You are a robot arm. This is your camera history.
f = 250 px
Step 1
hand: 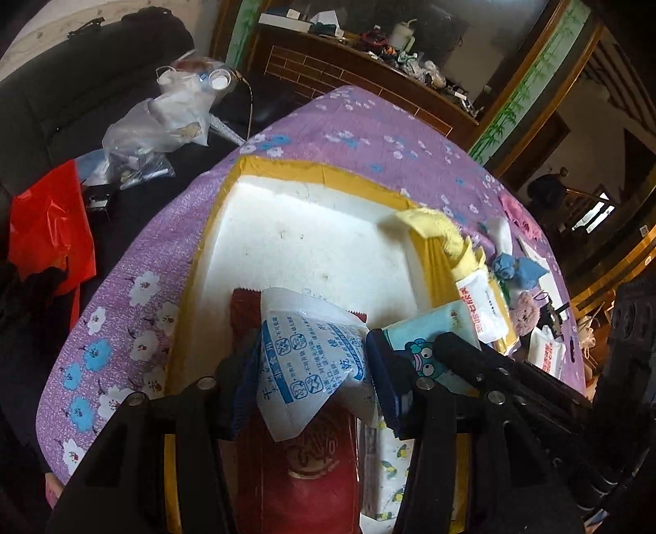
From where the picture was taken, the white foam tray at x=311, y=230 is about 198 millimeters away.
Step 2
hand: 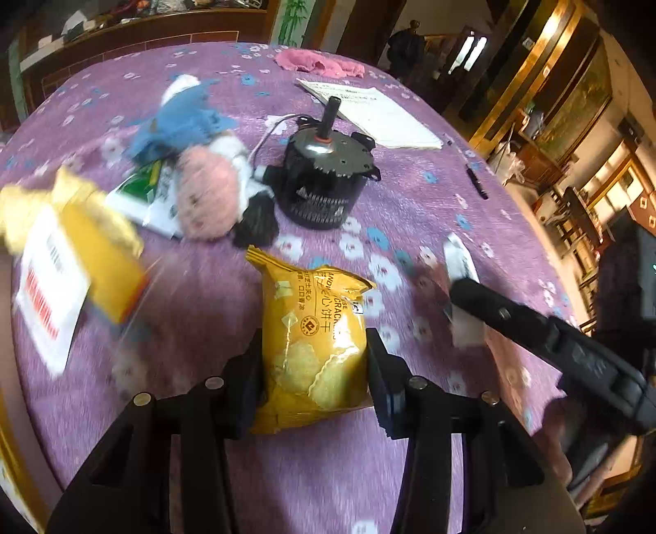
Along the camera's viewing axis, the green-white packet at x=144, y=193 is 121 millimeters out.
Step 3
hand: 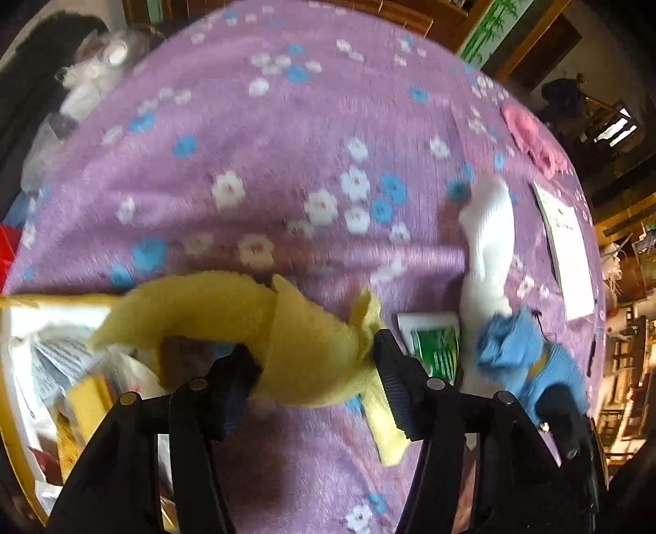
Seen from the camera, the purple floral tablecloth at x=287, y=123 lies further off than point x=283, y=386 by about 65 millimeters.
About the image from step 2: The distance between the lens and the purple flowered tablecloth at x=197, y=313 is 121 millimeters.
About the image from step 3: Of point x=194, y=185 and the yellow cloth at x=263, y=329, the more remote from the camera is point x=194, y=185.
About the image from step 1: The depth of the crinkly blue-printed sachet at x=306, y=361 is 95 millimeters.
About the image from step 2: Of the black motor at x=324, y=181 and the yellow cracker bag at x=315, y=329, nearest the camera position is the yellow cracker bag.
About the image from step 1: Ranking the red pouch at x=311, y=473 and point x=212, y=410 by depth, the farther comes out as the red pouch at x=311, y=473.
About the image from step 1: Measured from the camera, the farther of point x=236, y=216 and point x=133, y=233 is point x=133, y=233.
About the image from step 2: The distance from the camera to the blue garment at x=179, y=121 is 113 millimeters.
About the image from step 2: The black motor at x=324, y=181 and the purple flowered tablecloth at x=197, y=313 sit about 99 millimeters from each other.
